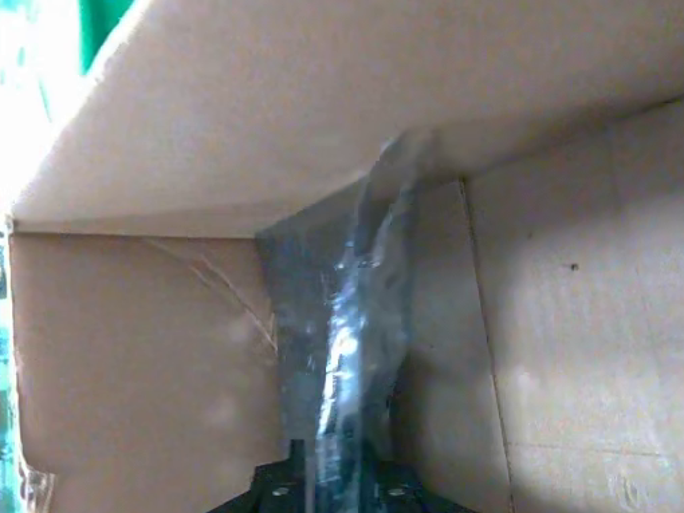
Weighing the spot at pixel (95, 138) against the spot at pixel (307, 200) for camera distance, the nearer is the spot at pixel (95, 138).
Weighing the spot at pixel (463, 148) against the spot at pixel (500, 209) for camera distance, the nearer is the spot at pixel (463, 148).
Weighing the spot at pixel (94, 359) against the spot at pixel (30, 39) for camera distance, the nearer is the spot at pixel (94, 359).
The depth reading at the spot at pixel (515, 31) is 127 mm.
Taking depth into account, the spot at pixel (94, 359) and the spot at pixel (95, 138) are 117 mm apart.
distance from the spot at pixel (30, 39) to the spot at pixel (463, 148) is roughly 1095 mm
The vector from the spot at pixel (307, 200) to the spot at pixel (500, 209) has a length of 84 mm.
